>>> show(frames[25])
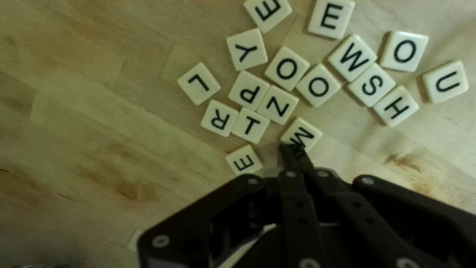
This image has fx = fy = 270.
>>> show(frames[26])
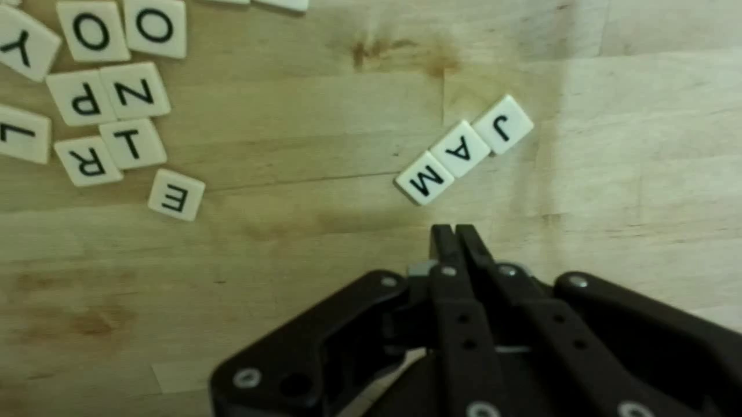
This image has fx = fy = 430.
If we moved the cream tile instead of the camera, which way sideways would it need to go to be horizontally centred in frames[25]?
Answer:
Left
